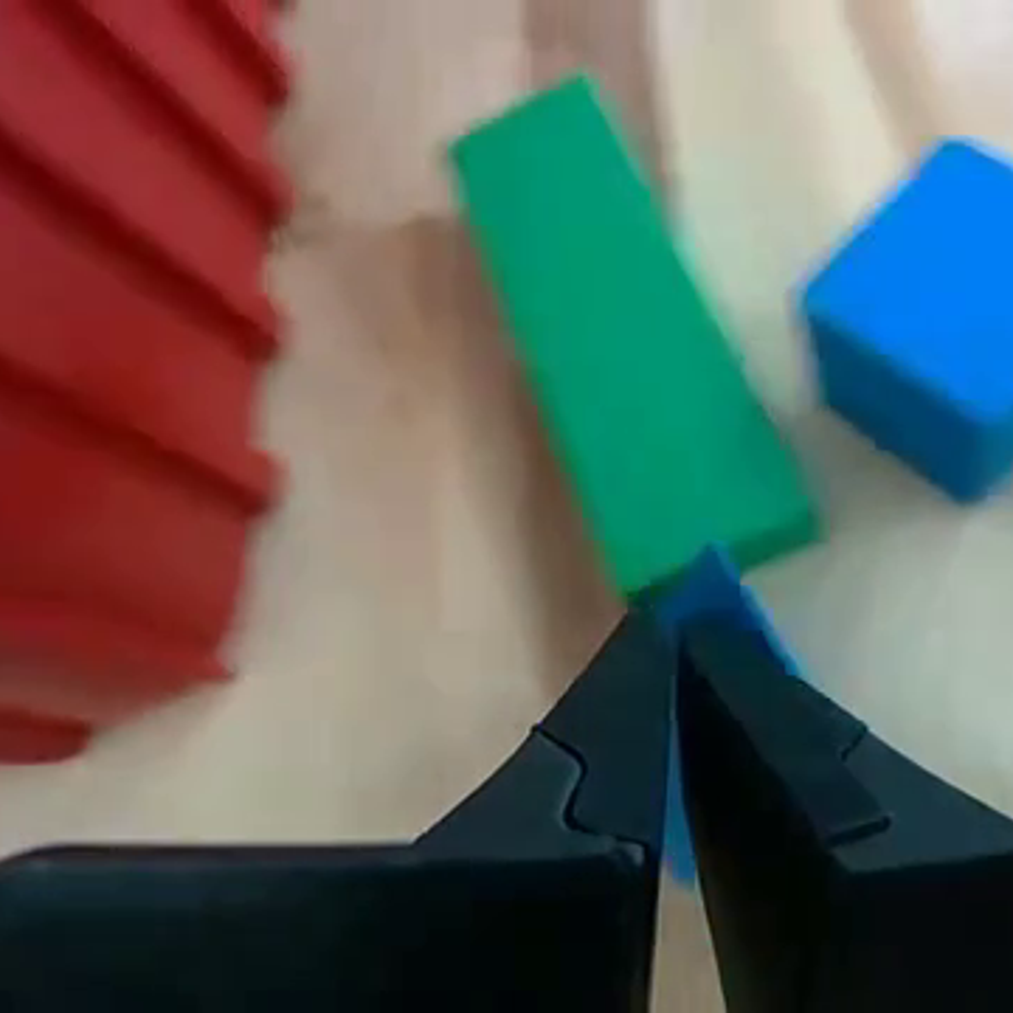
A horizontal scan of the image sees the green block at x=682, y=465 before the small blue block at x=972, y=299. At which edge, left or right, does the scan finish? Right.
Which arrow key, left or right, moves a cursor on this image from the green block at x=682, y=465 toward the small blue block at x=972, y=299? Right.
